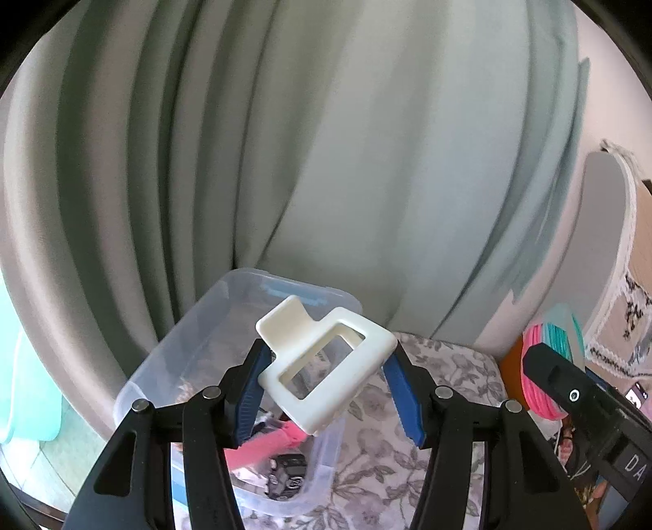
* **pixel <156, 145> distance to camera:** 222 millimeters
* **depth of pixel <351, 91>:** 272 millimeters
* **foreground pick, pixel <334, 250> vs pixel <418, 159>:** Pixel <418, 159>
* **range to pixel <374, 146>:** 319 millimeters
